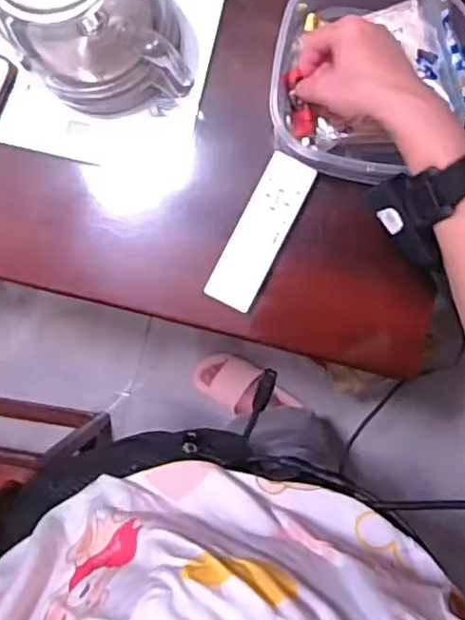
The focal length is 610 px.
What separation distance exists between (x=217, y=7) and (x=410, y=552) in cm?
47.8

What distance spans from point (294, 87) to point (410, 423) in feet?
2.693

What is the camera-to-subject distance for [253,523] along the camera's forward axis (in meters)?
0.388

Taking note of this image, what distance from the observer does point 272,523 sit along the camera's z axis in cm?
38.7

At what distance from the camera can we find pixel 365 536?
41.4 centimetres

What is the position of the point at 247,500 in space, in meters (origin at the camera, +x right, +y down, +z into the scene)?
(0.011, 0.117, 0.402)

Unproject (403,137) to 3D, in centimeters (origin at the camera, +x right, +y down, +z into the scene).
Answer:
(11.7, -11.9, 39.9)

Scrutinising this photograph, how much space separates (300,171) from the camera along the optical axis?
0.535 m

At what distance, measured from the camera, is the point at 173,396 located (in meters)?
1.367

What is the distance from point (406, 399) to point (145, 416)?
54.5 centimetres

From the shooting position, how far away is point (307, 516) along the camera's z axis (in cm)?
42.4

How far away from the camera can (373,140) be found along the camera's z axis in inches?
19.66

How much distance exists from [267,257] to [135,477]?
0.696ft

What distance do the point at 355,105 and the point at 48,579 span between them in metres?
0.361

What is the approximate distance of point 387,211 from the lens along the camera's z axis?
0.449m

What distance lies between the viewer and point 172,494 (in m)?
0.431

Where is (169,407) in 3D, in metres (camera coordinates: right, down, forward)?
(-0.130, 0.198, 1.342)

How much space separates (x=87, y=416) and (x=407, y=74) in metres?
1.029
